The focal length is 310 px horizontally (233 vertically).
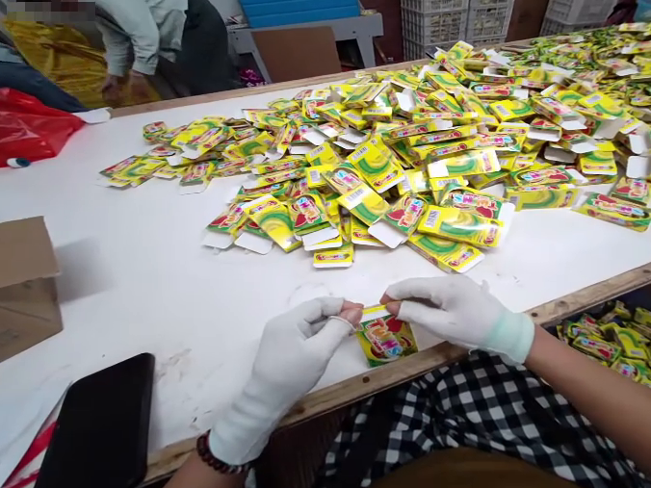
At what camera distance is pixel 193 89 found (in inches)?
73.77

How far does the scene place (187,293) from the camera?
518 mm

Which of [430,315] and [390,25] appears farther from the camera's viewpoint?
[390,25]

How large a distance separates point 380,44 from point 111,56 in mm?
2132

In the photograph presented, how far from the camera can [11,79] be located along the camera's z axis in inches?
44.76

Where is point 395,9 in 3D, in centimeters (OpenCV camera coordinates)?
(56.0, -264.3, 214.3)

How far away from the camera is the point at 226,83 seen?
71.01 inches

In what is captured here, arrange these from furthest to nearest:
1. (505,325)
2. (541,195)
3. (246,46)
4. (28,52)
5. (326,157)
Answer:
(246,46), (28,52), (326,157), (541,195), (505,325)

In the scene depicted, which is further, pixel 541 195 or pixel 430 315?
pixel 541 195

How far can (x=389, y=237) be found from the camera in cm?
43.9

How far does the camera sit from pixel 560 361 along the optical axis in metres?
0.233

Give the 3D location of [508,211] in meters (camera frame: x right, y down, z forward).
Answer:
(0.290, -0.066, 0.433)

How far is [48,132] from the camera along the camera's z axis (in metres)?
0.965

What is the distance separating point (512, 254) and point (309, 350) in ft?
1.030

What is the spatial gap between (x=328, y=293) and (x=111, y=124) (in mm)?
1047

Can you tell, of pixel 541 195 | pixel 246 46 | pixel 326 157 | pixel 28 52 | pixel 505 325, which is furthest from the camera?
pixel 246 46

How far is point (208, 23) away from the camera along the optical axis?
1.525 metres

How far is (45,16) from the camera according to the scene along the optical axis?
1556 mm

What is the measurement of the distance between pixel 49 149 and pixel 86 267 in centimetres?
58.7

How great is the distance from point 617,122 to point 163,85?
2.732 meters

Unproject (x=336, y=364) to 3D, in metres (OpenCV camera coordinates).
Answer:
(0.019, 0.172, 0.379)

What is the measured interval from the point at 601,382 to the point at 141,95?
8.125 feet

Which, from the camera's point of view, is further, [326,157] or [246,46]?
[246,46]
